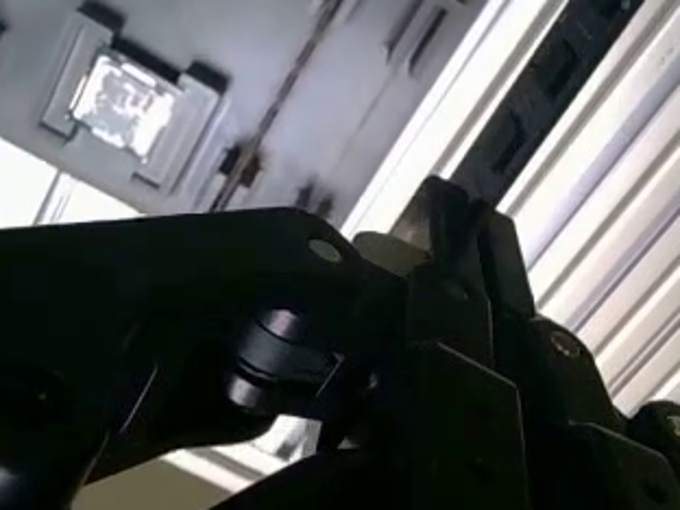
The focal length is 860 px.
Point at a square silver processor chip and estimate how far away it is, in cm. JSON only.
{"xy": [120, 103], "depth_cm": 34.8}
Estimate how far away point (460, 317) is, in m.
0.11
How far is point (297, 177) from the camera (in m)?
0.38
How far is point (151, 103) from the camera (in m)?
0.35
